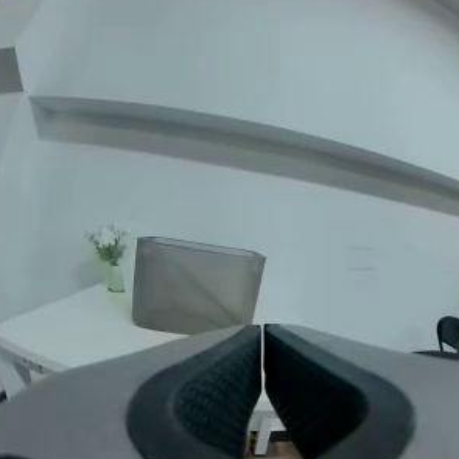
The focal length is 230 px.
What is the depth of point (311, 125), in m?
0.907
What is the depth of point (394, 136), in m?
0.983
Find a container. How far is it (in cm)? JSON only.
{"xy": [196, 285], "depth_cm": 56.8}
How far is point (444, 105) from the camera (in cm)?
109.2
